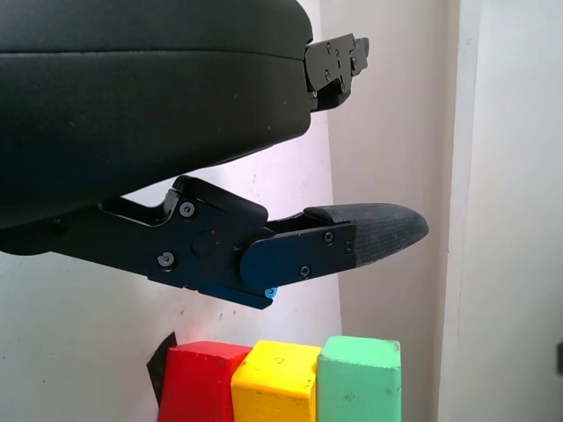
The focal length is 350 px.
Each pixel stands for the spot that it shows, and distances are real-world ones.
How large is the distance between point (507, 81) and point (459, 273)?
1.119ft

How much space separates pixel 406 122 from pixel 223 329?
16.54 inches

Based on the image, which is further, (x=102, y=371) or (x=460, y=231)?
(x=460, y=231)

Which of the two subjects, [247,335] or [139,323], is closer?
[139,323]

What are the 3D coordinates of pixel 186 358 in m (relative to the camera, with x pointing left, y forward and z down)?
(0.055, 0.200, 0.088)

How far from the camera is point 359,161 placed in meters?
0.560

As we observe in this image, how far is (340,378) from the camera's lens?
0.187 meters

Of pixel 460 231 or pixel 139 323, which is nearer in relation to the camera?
pixel 139 323

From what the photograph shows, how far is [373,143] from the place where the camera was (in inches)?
21.58

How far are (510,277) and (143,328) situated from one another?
0.757 meters

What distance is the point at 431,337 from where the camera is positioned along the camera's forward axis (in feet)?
2.081

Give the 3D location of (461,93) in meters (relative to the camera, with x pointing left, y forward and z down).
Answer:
(-0.245, 0.465, -0.155)

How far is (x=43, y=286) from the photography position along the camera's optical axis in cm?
13.9

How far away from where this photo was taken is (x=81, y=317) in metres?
0.155

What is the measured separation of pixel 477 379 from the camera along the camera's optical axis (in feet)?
2.621

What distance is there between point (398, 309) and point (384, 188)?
0.745 feet

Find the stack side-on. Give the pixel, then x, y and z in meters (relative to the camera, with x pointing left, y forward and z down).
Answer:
[274,381], at (0.004, 0.185, 0.094)

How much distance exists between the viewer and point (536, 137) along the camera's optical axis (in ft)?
2.001
